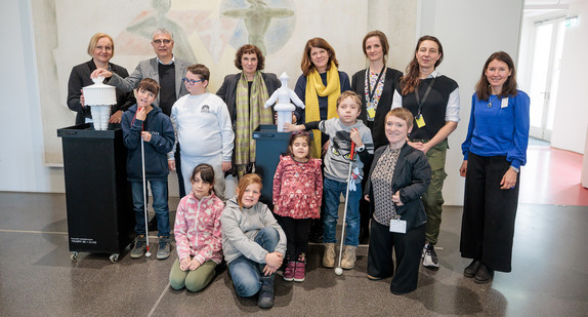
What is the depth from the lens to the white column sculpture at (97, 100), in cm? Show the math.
Edge pixels: (98, 76), (104, 130)
Actual span parallel to the image plane ≈ 38.9 cm
Apparent span = sqrt((104 - 98)^2 + (130 - 76)^2) = 54 px
Focal length ≈ 430 px
Distance from the camera = focal length * actual span / apparent span = 430 * 38.9 / 54 = 309.8 cm
